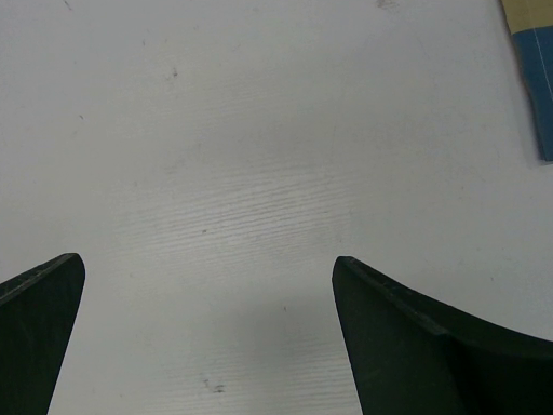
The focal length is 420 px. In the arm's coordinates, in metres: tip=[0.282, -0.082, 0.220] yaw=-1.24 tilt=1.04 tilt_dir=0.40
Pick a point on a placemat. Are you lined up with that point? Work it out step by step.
Placemat: at (547, 79)
Spot straight below the gripper: (246, 273)
Gap right in the image: about 0.240 m
Gap up in the image: about 0.152 m
Image right, in the arm's axes = (cos(yaw), sin(yaw)) = (cos(-1.24), sin(-1.24)) = (0.325, -0.946)
Image up, in the arm's axes = (-sin(yaw), cos(yaw)) = (0.946, 0.325)
Move = gap right * image right + gap up * image up = 0.240 * (0.325, -0.946) + 0.152 * (0.946, 0.325) = (0.222, -0.178) m
New position = tip + move = (0.282, -0.082) + (0.222, -0.178) = (0.504, -0.260) m
Distance to move = sqrt(0.222^2 + (-0.178)^2) = 0.285 m
Lined up (within 0.02 m)? 0.285 >= 0.02, so no
